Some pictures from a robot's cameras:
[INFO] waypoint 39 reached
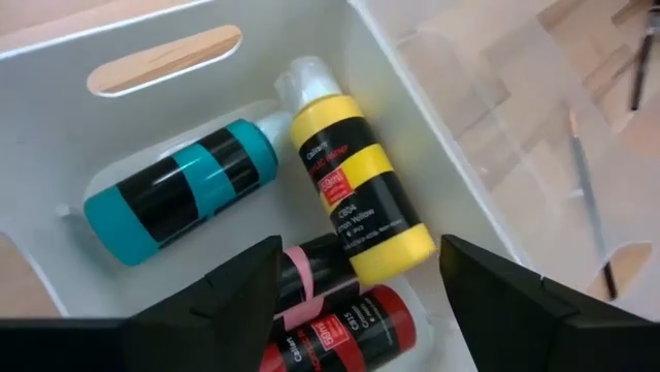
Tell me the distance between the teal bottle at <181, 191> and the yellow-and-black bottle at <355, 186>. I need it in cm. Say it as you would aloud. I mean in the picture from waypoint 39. Seven centimetres
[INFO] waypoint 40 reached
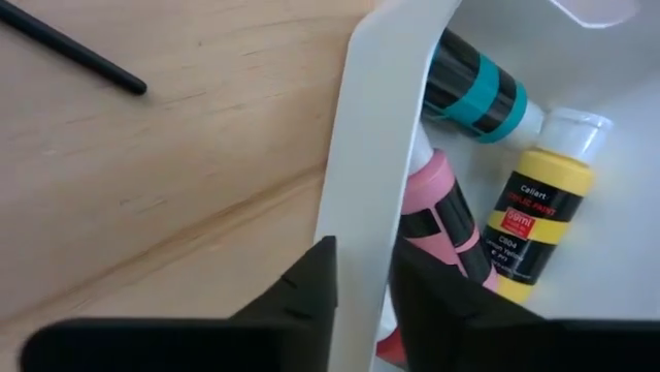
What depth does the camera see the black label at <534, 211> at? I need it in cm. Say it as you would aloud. Sixteen centimetres
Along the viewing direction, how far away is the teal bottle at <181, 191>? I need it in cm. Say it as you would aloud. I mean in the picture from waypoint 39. Thirteen centimetres
